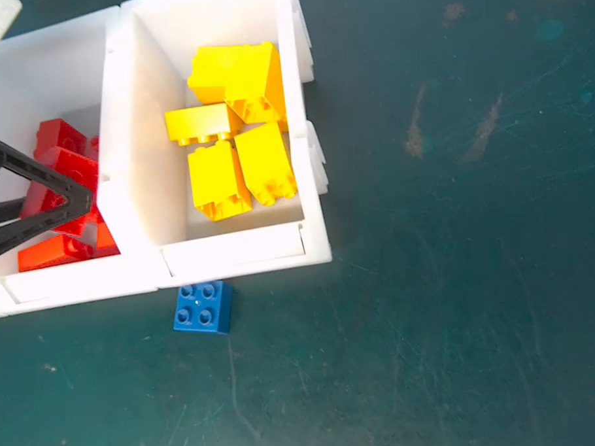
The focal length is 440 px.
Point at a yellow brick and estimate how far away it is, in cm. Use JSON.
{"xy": [201, 123], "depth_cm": 32.0}
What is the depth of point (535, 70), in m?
0.309
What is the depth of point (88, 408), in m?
0.312
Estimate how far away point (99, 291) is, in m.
0.301
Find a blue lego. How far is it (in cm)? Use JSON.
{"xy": [201, 314], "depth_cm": 29.0}
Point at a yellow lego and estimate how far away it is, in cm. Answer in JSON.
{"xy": [263, 154], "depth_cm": 30.3}
